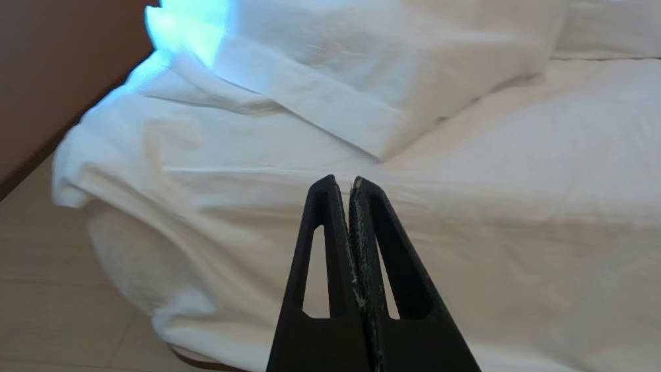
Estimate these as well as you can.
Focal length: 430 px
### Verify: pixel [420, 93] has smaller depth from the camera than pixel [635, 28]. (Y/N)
Y

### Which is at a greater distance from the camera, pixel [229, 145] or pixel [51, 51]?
pixel [51, 51]

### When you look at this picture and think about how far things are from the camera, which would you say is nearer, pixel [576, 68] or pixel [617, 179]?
pixel [617, 179]

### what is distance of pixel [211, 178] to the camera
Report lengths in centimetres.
42.5

